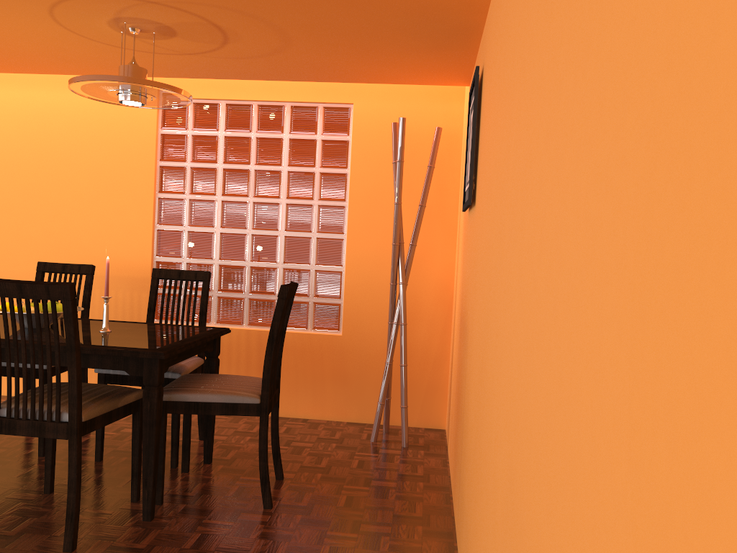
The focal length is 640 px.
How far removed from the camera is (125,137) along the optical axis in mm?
3529

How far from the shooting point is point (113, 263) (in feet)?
11.7

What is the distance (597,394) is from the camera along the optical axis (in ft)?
1.76

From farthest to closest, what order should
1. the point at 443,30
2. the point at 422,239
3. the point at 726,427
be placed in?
the point at 422,239
the point at 443,30
the point at 726,427

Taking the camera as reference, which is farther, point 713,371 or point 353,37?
point 353,37

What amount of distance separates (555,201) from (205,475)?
2199 mm

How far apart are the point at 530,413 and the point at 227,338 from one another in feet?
9.36

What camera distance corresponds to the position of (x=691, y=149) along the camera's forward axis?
1.20ft

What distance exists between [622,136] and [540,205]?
0.36 metres

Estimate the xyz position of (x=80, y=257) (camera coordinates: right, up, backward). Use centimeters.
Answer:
(-162, 11, -358)

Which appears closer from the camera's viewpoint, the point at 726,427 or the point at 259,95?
the point at 726,427

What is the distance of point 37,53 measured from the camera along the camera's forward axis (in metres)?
2.77

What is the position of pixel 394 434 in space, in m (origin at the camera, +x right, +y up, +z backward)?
(0.13, -0.81, -3.28)

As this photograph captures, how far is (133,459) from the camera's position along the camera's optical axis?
227 centimetres

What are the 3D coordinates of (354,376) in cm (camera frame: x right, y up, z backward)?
(-8, -54, -346)

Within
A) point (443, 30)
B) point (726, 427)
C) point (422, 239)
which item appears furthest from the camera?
point (422, 239)

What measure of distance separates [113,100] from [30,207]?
4.79 feet

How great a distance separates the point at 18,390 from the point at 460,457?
1.42m

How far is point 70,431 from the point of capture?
1.91 meters

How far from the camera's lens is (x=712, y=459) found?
0.32 meters

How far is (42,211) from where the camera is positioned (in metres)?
3.59

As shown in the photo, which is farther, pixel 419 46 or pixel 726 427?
pixel 419 46

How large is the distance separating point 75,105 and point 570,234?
11.6ft
